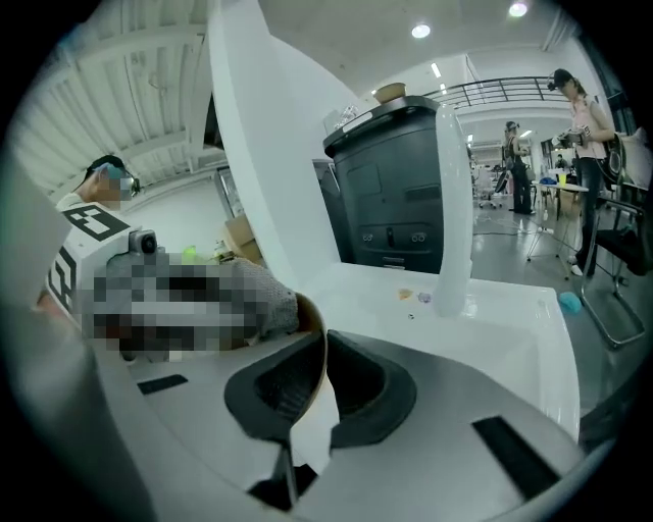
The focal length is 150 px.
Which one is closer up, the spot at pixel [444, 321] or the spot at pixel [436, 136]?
The spot at pixel [444, 321]

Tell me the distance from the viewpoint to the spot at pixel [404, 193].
496 millimetres

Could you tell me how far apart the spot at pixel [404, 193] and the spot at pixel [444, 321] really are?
432 millimetres

